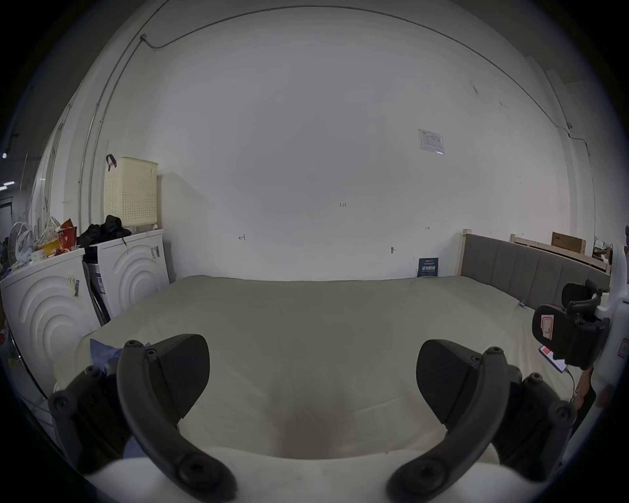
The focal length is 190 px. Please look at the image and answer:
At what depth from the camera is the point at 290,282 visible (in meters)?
1.108

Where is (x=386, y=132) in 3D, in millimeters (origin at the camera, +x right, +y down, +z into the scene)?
(467, -794, 1003)

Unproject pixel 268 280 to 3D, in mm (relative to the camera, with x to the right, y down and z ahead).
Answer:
(-306, 184, 1183)

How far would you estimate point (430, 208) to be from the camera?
3.625 ft

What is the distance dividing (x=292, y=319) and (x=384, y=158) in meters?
1.069

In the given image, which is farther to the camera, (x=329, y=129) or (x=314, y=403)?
(x=329, y=129)

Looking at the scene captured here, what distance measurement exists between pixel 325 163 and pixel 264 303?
86.3 centimetres

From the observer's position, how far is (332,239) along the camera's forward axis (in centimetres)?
114.1

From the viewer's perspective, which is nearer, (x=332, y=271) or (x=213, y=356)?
(x=213, y=356)

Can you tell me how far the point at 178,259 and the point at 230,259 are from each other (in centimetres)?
47.0

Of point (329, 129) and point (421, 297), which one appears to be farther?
point (329, 129)

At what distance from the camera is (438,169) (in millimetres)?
1050

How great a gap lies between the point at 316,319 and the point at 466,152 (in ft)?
5.340

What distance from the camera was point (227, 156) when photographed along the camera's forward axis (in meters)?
1.027

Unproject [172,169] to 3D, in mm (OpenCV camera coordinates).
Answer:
(-1063, -619, 1027)

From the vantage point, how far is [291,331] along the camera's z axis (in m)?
0.601

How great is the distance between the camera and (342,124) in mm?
995

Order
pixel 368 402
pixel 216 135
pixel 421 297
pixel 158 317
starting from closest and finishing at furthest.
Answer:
pixel 368 402, pixel 158 317, pixel 421 297, pixel 216 135

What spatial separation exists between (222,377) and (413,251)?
1254 mm

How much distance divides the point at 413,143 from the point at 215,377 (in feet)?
5.128

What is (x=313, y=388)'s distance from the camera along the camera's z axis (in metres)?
0.364

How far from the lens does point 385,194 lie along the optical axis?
1.089m

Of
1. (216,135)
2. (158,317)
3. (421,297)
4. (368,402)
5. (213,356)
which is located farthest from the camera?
(216,135)
